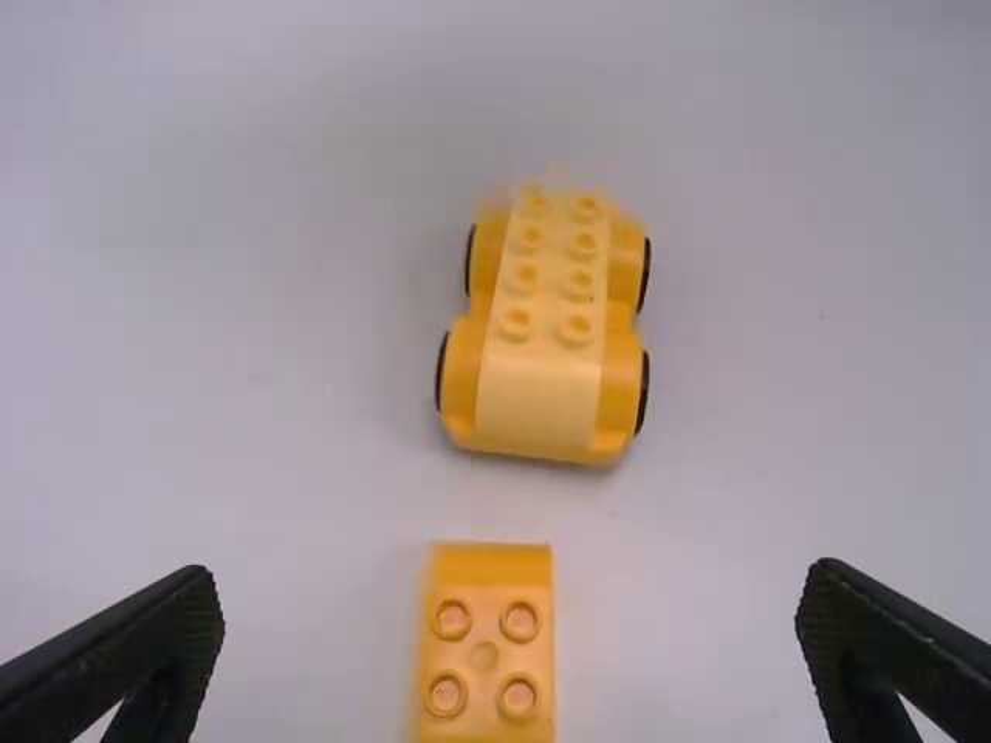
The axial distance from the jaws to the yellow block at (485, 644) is 0.025 m.
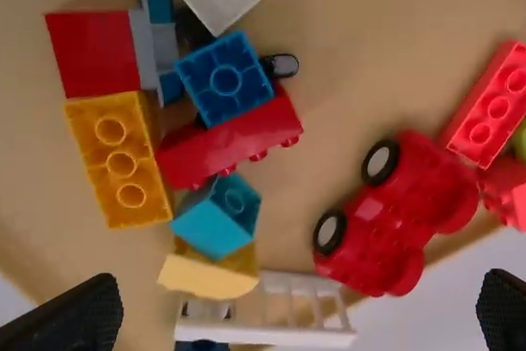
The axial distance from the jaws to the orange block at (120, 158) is 0.092 m.
